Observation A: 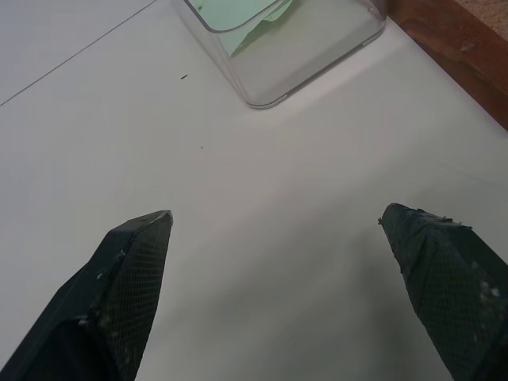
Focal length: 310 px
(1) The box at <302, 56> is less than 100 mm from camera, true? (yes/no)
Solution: no
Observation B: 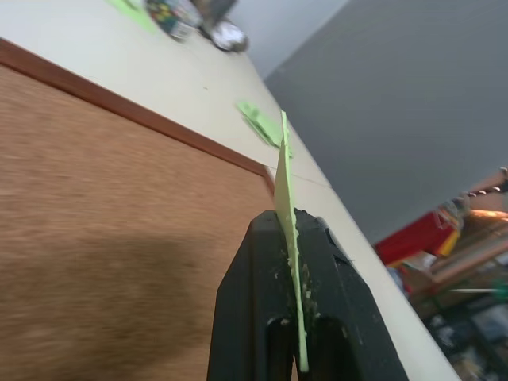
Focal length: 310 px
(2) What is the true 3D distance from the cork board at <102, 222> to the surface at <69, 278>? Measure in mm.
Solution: 30
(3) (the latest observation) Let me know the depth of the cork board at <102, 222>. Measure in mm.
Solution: 131
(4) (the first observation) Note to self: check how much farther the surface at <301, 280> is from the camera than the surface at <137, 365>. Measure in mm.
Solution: 55
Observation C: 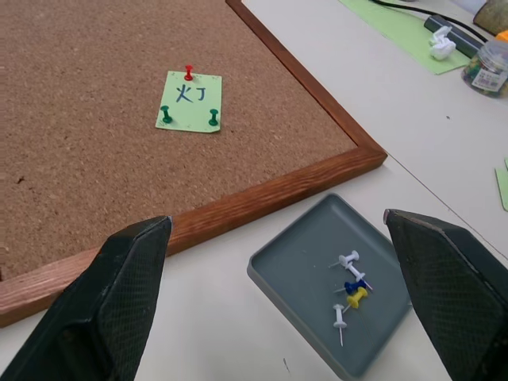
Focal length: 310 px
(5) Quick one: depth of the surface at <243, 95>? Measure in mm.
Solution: 279
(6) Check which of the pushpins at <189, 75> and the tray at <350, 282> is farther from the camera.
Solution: pushpins
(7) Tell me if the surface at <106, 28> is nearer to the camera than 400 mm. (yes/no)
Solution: yes
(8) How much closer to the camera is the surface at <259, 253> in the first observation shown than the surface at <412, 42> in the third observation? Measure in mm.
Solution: 268
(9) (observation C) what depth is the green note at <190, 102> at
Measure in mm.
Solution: 262
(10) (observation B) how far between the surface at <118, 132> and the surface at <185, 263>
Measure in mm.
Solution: 84
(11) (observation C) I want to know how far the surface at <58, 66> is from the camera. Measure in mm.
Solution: 261
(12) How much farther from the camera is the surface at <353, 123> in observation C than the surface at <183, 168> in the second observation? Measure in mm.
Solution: 75
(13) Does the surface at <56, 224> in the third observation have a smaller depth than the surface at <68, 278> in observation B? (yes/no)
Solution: no
